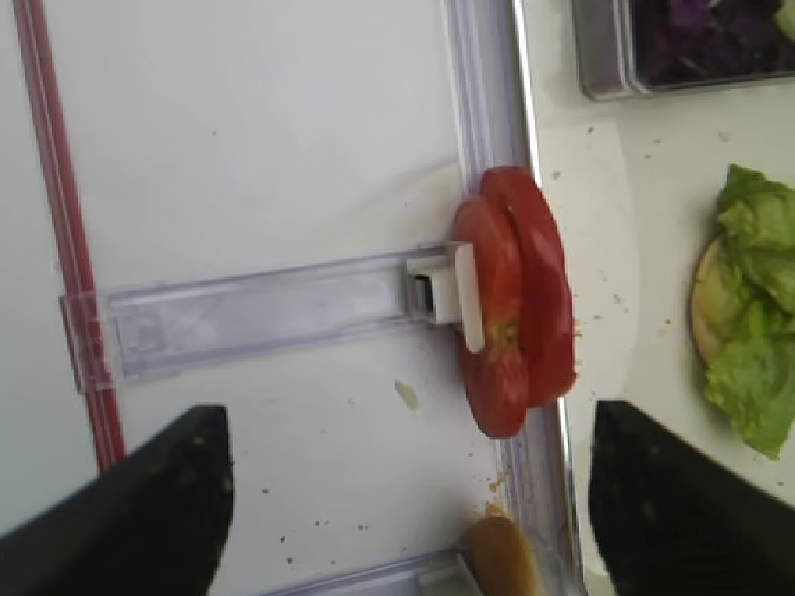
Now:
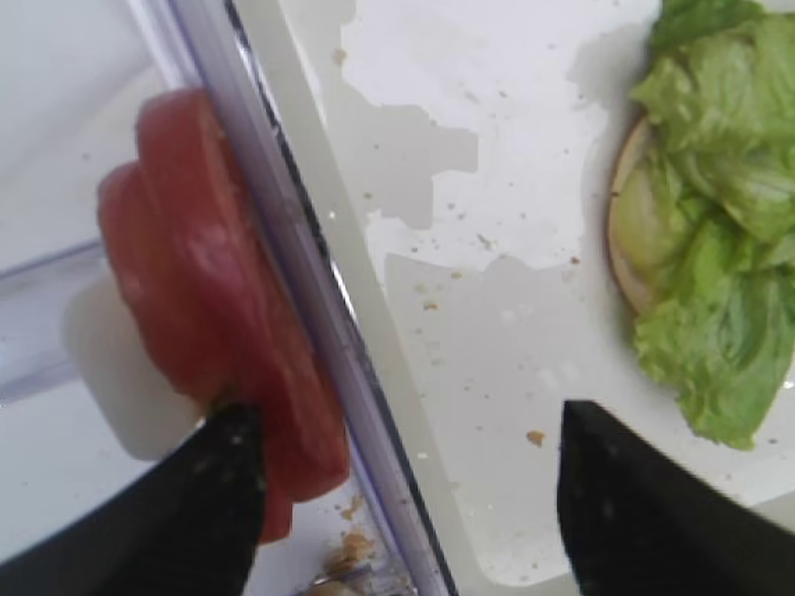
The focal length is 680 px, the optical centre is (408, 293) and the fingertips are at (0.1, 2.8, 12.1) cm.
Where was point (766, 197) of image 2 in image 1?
[791, 284]
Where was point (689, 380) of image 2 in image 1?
[741, 404]
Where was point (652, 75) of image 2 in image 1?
[730, 209]
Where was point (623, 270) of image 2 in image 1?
[700, 328]
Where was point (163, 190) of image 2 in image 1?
[518, 206]
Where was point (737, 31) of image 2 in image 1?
[777, 193]
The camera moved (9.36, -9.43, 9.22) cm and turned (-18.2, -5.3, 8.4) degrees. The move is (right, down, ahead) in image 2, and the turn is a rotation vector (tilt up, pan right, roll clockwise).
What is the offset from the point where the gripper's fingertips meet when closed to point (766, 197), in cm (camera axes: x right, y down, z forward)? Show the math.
In image 1: (791, 284)
Lens distortion: small
Corrected for the turn = (791, 284) rotated by (18.2, 5.3, -8.4) degrees = (888, -19)
Disparity in y = -19 - 197 = -216 px
Pixels from centre = -19 - 293 = -312 px
Depth = (focal length * move down - pixels from centre * move ahead) / disparity = (680 * (-9.43) - (-312) * 9.22) / (-216) = (-6412.4 - (-2876.64)) / (-216) = -3535.76 / (-216) = 16.4 cm
Right of the camera = (x - centre x) * depth / focal length = (766 - 408) * 16.4 / 680 = 8.6 cm
Down from the camera = (y - centre y) * depth / focal length = (197 - 293) * 16.4 / 680 = -2.3 cm
From the fingertips = (right, down, depth) - fingertips = (8.6, -2.3, 16.4) - (0.1, 2.8, 12.1) = (8.5, -5.1, 4.3) cm
If I closed now, would that point be between the fingertips? no
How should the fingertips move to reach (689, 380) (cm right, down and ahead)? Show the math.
In image 1: (741, 404)
Lens distortion: small
Corrected for the turn = (741, 404) rotated by (18.2, 5.3, -8.4) degrees = (824, 129)
Disparity in y = 129 - 380 = -251 px
Pixels from centre = 129 - 293 = -164 px
Depth = (focal length * move down - pixels from centre * move ahead) / disparity = (680 * (-9.43) - (-164) * 9.22) / (-251) = (-6412.4 - (-1512.08)) / (-251) = -4900.32 / (-251) = 19.5 cm
Right of the camera = (x - centre x) * depth / focal length = (689 - 408) * 19.5 / 680 = 8.1 cm
Down from the camera = (y - centre y) * depth / focal length = (380 - 293) * 19.5 / 680 = 2.5 cm
From the fingertips = (right, down, depth) - fingertips = (8.1, 2.5, 19.5) - (0.1, 2.8, 12.1) = (8.0, -0.3, 7.4) cm
If I closed now, would that point be between the fingertips? no
